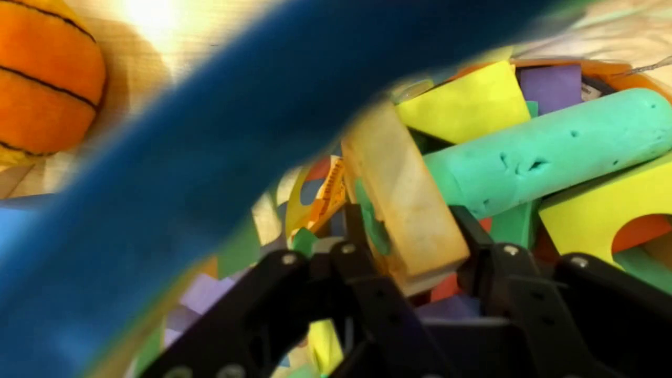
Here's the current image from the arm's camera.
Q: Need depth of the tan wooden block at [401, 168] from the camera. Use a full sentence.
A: The distance between the lens and the tan wooden block at [401, 168] is 15.8 centimeters.
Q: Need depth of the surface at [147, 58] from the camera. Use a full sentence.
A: The distance between the lens and the surface at [147, 58] is 31.2 centimeters.
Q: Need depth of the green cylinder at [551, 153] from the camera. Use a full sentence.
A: The distance between the lens and the green cylinder at [551, 153] is 16.7 centimeters.
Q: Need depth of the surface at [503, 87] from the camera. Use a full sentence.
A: The distance between the lens and the surface at [503, 87] is 19.8 centimeters.
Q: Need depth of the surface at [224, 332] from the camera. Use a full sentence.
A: The distance between the lens and the surface at [224, 332] is 8.8 centimeters.
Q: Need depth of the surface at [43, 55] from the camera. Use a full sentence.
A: The distance between the lens and the surface at [43, 55] is 24.9 centimeters.
